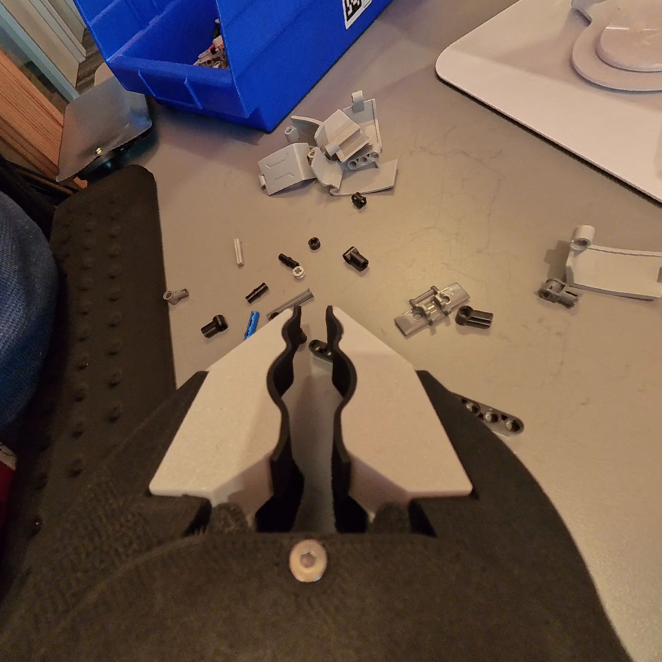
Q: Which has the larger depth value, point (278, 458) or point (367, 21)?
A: point (367, 21)
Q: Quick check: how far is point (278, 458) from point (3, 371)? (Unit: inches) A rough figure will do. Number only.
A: 8
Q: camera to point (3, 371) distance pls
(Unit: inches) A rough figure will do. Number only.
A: 7
